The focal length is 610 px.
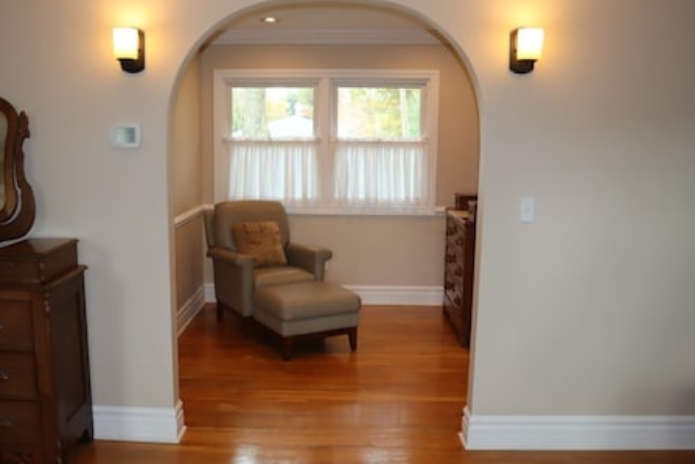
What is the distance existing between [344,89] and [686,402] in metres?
3.57

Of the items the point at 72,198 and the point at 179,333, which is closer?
the point at 72,198

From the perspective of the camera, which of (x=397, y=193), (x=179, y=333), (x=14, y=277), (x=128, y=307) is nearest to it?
(x=14, y=277)

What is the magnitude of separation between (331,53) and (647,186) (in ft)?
10.3

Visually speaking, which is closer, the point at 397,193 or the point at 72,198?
the point at 72,198

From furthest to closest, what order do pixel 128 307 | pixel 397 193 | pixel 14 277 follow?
pixel 397 193 → pixel 128 307 → pixel 14 277

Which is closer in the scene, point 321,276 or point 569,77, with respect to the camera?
point 569,77

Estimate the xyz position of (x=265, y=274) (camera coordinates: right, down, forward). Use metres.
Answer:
(-0.64, 0.33, 4.70)

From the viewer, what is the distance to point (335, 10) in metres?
4.44

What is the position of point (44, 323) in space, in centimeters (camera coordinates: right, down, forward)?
(-130, 39, 254)

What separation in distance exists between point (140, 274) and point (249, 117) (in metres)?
2.82

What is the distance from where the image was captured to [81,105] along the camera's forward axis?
2.83 meters

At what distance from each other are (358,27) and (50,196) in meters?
3.10

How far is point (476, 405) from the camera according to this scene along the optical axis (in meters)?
3.09

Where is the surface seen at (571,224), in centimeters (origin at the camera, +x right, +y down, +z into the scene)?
(105, -3, 299)

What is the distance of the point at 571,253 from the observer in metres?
3.01

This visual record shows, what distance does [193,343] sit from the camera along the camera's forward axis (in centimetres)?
451

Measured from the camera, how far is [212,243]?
4.96m

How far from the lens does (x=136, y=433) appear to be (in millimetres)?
3038

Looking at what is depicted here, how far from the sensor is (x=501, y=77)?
2.87 meters

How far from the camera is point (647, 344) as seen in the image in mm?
3103

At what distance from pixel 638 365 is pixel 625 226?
70cm

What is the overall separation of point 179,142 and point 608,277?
3.18m
